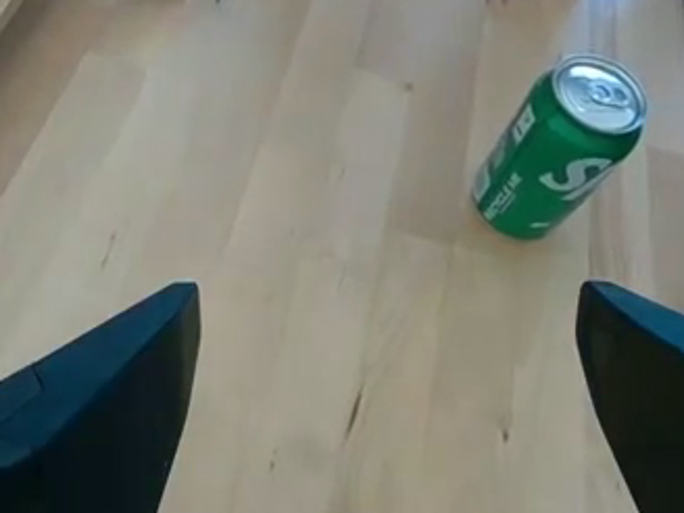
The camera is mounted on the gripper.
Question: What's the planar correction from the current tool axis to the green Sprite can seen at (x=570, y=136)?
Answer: right 12.4 centimetres, down 4.0 centimetres

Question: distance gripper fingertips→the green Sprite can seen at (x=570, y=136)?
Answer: 28.7 centimetres

